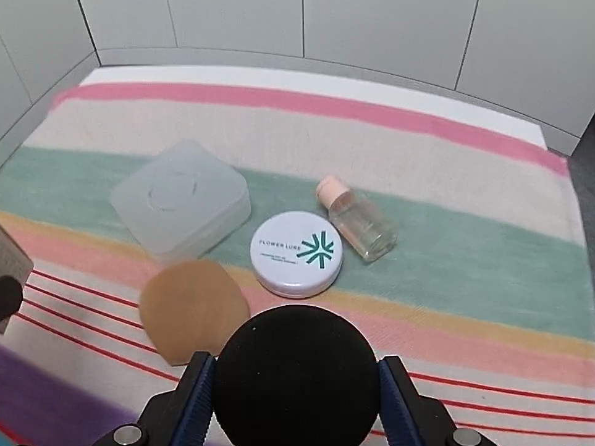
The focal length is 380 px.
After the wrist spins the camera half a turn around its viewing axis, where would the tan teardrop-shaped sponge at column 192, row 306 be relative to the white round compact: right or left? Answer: Right.
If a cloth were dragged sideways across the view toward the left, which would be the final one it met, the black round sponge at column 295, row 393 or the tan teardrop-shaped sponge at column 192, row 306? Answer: The tan teardrop-shaped sponge.
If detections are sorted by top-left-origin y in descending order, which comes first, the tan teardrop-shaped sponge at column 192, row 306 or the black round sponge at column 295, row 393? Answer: The black round sponge.
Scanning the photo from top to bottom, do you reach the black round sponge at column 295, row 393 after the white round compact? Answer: Yes.
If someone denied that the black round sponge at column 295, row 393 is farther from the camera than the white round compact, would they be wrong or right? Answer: Right.
